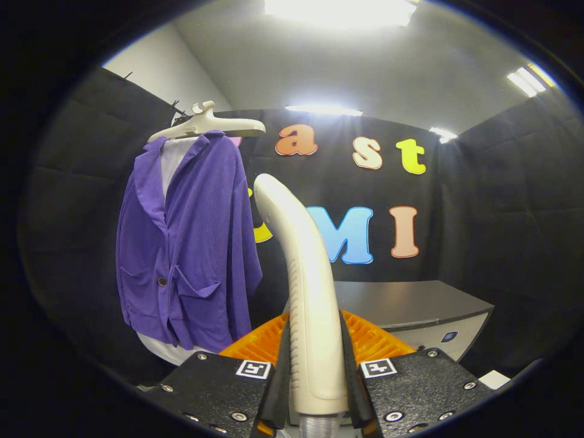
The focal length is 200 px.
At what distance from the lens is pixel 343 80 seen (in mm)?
1988

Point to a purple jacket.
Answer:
[188,249]

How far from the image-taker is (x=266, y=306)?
0.87 m

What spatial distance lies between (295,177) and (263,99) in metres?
2.70

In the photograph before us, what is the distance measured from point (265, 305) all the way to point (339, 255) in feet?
1.48

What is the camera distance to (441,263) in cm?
81.4

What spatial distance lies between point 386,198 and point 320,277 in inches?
37.86

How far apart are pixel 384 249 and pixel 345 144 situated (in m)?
0.67

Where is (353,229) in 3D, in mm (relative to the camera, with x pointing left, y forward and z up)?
(-292, 913, -54)

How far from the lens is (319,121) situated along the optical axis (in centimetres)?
103.4

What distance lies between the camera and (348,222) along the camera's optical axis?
920mm

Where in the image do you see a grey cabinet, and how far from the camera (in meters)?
(413, 304), 0.364 meters

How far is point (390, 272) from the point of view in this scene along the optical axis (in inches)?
34.31

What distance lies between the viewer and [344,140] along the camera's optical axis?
1006 mm

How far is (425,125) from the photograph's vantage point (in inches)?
98.47

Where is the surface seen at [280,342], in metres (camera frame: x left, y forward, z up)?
(0.009, 0.089, -0.076)

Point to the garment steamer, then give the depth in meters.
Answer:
(300, 261), 0.119 meters

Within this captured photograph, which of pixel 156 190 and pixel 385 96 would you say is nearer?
pixel 156 190

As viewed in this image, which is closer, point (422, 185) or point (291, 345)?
point (291, 345)

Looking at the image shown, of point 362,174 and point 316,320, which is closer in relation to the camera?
point 316,320

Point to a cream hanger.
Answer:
(206, 125)
